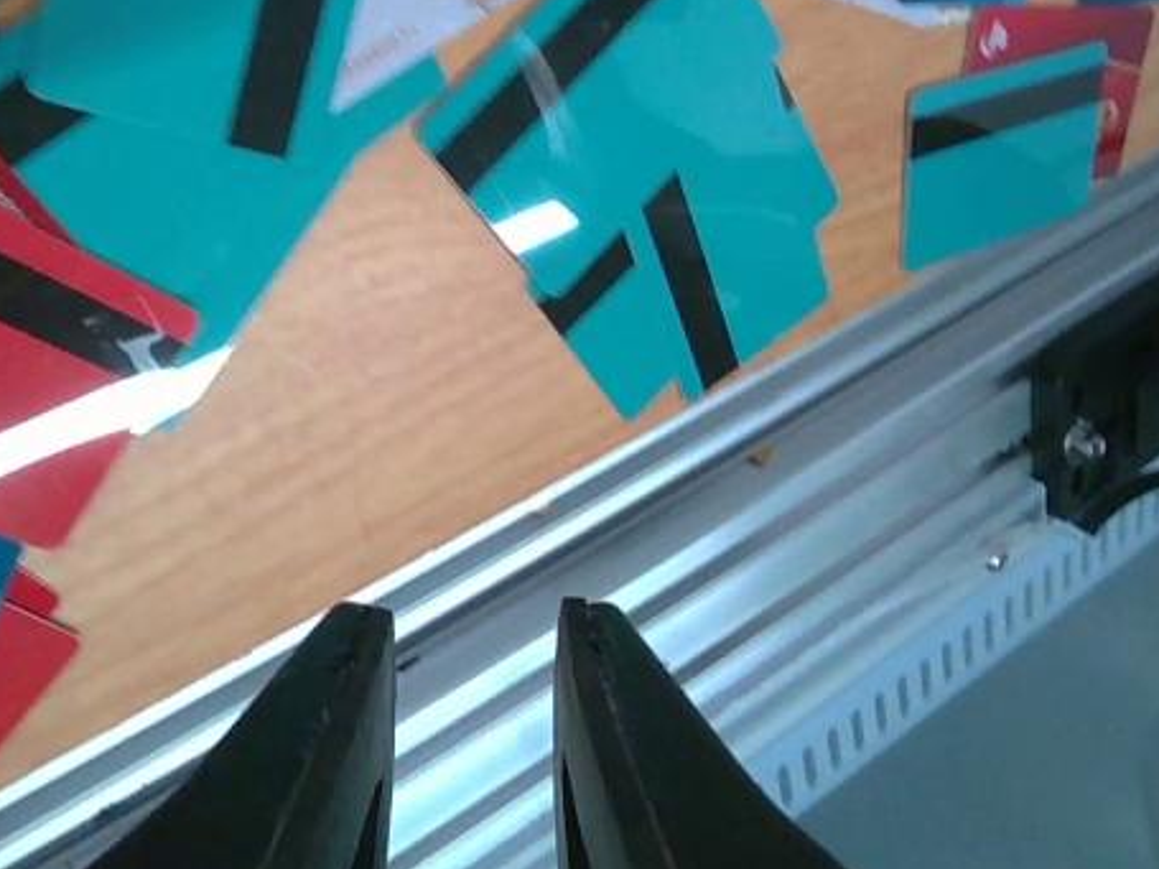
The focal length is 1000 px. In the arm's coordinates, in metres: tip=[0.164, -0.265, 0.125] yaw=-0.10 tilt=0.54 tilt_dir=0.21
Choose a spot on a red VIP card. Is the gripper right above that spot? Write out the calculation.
Red VIP card: at (1004, 31)
Going straight down, the gripper lands at: (182, 325)
Offset right in the picture ~ 0.233 m
Offset up in the picture ~ 0.053 m
Picture right, in the arm's axes = (cos(yaw), sin(yaw)) = (cos(-0.10), sin(-0.10)) = (0.995, -0.100)
Picture up, in the arm's axes = (-sin(yaw), cos(yaw)) = (0.100, 0.995)
Move = offset right * picture right + offset up * picture up = 0.233 * (0.995, -0.100) + 0.053 * (0.100, 0.995) = (0.237, 0.029) m
Target = tip + move = (0.164, -0.265) + (0.237, 0.029) = (0.401, -0.236) m
Distance to move = sqrt(0.237**2 + 0.029**2) = 0.239 m
Lined up (within 0.02 m)? 0.239 >= 0.02, so no
